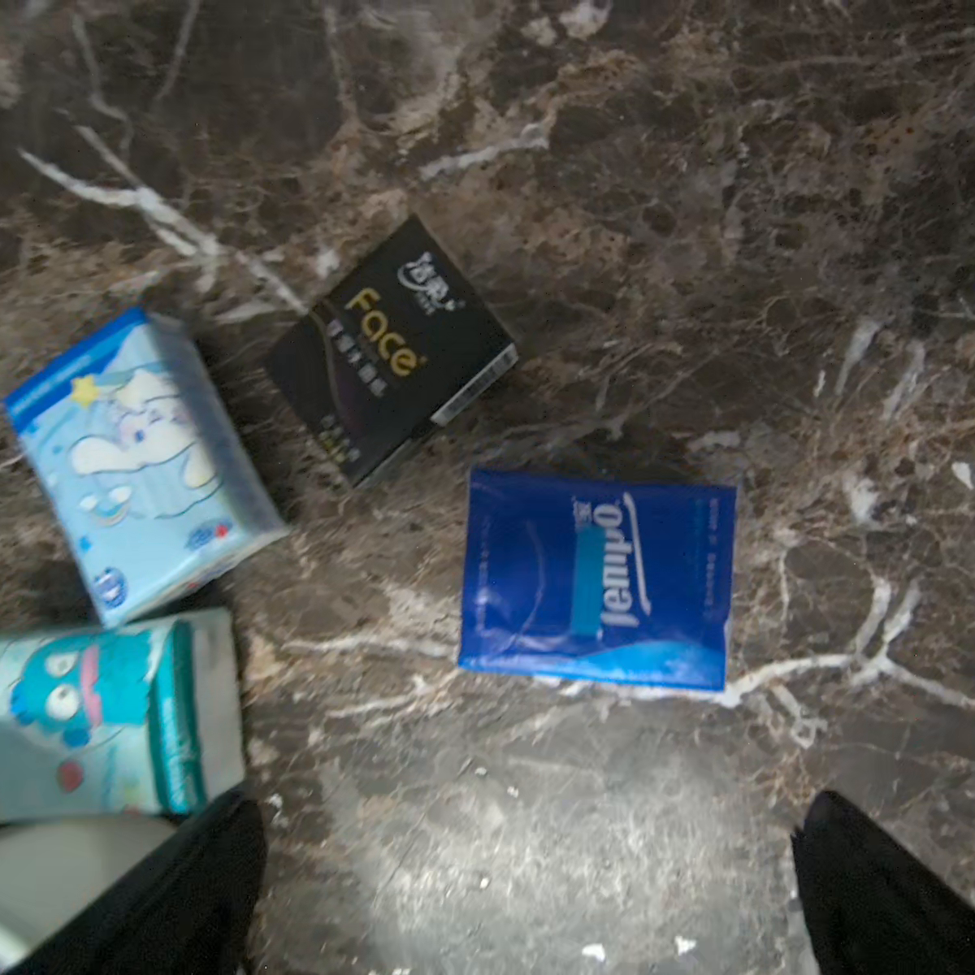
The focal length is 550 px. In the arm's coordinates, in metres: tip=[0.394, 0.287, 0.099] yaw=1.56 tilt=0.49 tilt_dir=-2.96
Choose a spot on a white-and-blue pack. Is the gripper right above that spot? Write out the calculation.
White-and-blue pack: at (597, 566)
Going straight down, the gripper lands at: (549, 670)
Error right in the image ≈ 0.014 m
Error up in the image ≈ 0.035 m
Image right, in the arm's axes = (cos(yaw), sin(yaw)) = (cos(1.56), sin(1.56)) = (0.011, 1.000)
Image up, in the arm's axes = (-sin(yaw), cos(yaw)) = (-1.000, 0.011)
Move = error right · image right + error up · image up = 0.014 · (0.011, 1.000) + 0.035 · (-1.000, 0.011) = (-0.035, 0.014) m
New position = tip + move = (0.394, 0.287) + (-0.035, 0.014) = (0.359, 0.301) m
Distance to move = √((-0.035)² + 0.014²) = 0.038 m
Lined up (within 0.02 m)? 0.038 ≥ 0.02, so no
